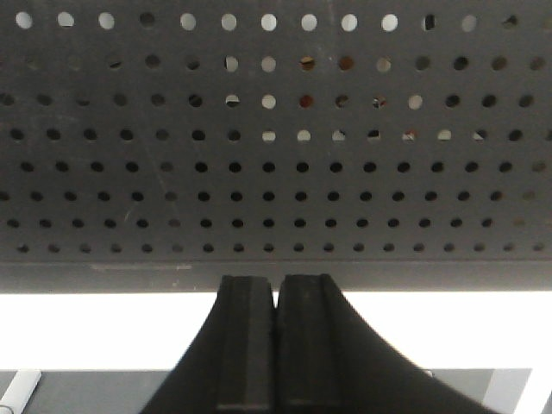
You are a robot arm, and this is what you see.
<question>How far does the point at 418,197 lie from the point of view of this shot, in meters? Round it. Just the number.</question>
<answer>0.22</answer>
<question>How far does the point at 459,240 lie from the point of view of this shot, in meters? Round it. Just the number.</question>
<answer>0.23</answer>
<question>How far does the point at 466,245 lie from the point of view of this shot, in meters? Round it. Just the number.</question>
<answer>0.23</answer>
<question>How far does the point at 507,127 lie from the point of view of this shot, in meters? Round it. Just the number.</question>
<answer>0.20</answer>
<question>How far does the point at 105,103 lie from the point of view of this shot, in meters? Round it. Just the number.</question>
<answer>0.19</answer>
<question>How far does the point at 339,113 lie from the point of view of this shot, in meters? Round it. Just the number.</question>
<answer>0.19</answer>
